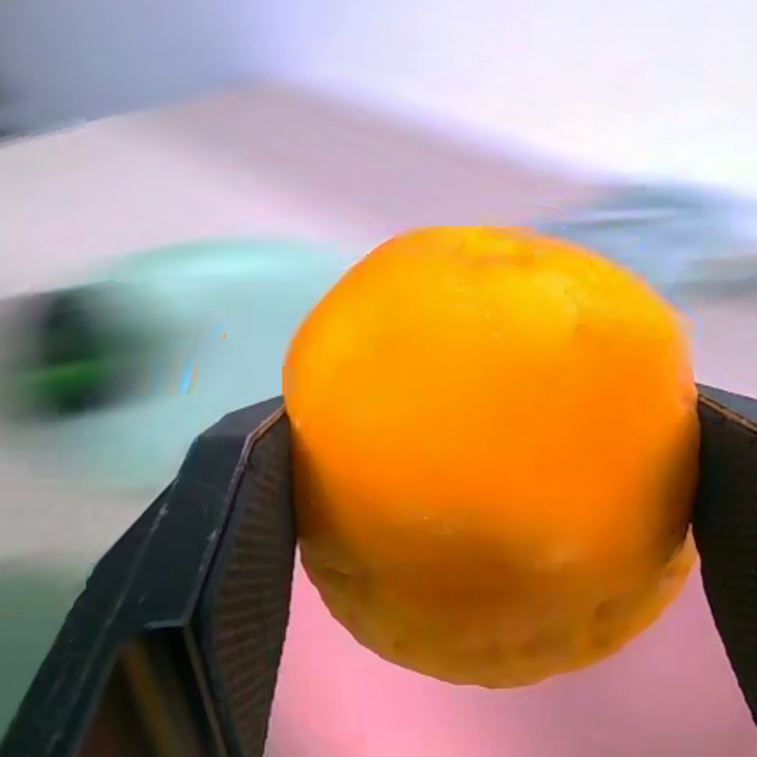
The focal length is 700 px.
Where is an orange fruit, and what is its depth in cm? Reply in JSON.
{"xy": [489, 382], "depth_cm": 7.9}
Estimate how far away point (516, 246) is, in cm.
9.2
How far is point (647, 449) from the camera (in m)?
0.08
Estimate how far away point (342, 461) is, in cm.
8.3
